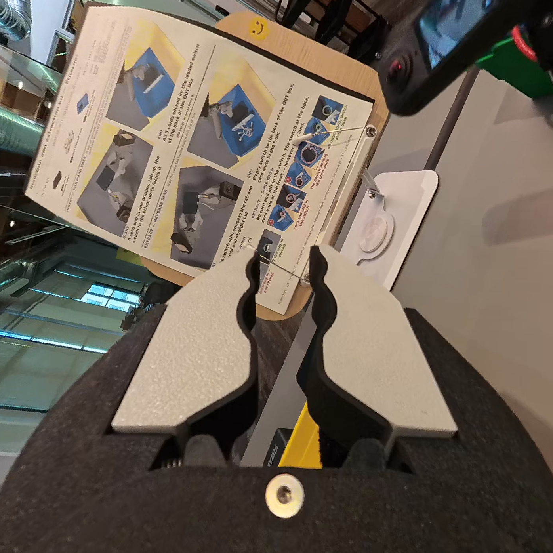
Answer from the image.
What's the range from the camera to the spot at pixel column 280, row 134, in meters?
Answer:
0.392
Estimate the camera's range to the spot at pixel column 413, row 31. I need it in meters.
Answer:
0.193
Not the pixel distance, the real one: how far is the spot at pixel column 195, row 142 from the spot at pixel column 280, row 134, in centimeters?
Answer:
10.5
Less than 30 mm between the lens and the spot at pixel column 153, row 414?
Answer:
No
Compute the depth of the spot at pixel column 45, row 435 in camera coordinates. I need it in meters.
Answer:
0.063
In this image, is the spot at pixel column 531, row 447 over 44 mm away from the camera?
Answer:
Yes
